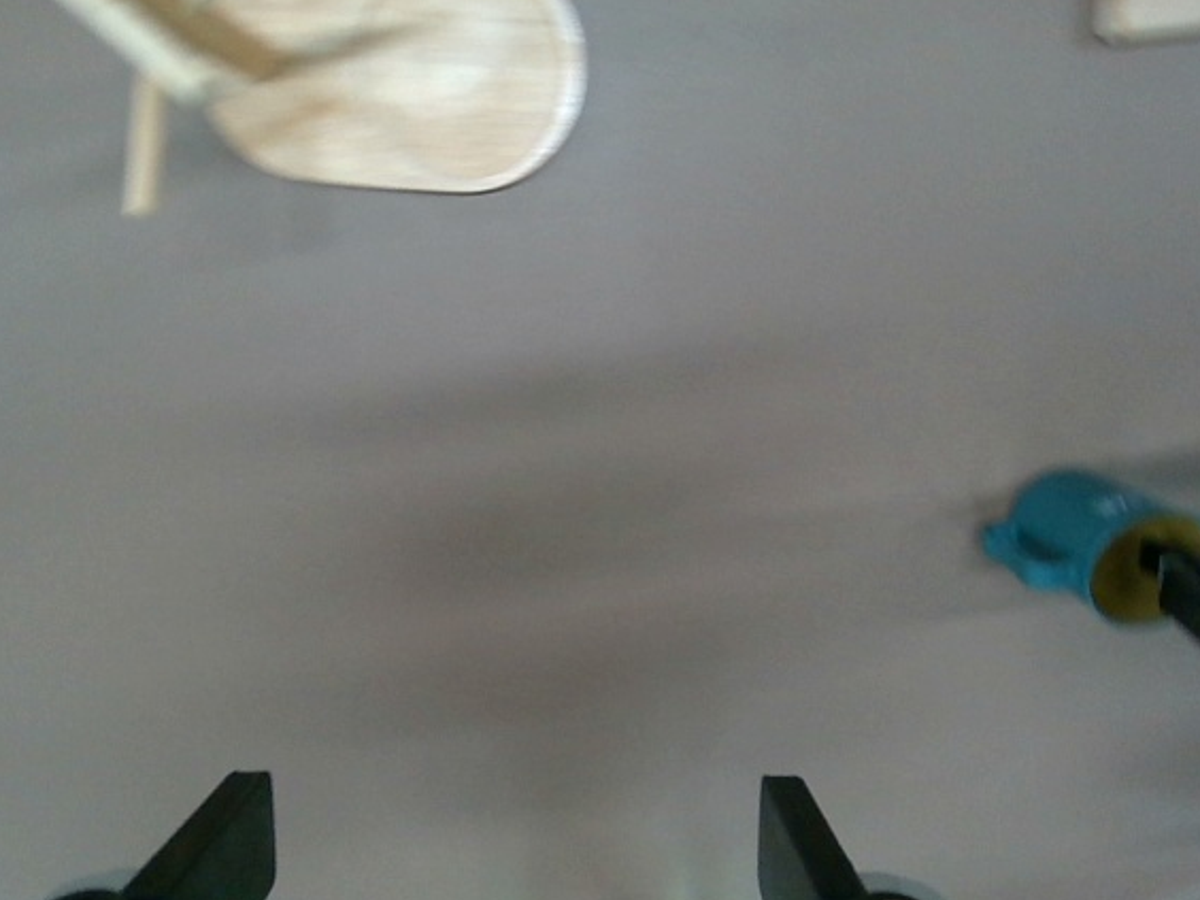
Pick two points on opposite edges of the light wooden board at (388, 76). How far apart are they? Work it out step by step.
Real size ≈ 17.5 cm
Edges: (279, 76), (584, 76)
Size in the image = 584 - 279 = 305 px
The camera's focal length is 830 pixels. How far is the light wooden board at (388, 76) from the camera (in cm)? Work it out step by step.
Depth = focal length * real size / size in the image = 830 * 17.5 / 305 = 47.6 cm
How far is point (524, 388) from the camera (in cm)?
53.6
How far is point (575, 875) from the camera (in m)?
0.66
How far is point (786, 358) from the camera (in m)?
0.54
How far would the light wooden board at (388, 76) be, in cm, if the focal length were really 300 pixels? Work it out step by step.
Depth = focal length * real size / size in the image = 300 * 17.5 / 305 = 17.2 cm
